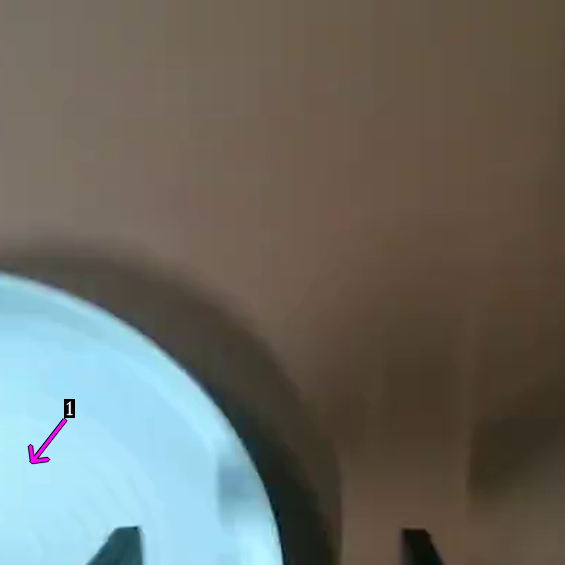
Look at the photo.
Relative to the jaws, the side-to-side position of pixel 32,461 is 0.08 m to the left.
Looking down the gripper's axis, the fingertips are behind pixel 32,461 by 0.02 m.
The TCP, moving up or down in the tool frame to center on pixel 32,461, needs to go 0.02 m up.
